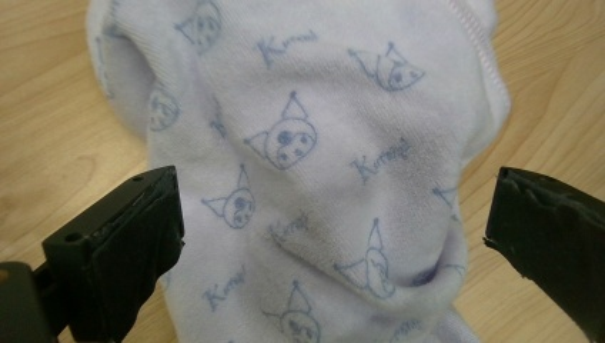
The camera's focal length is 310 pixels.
The point at (540, 302) is at a depth of 20 centimeters.
In the real scene, the point at (540, 302) and the point at (30, 237) are separated by 29 centimeters, point to point.
From where the picture was taken, the point at (73, 25) is about 16 centimeters away.
Between the point at (201, 187) and the point at (554, 95), the lens is nearest to the point at (201, 187).
Judging by eye, the point at (96, 156) is 16 centimeters from the camera.
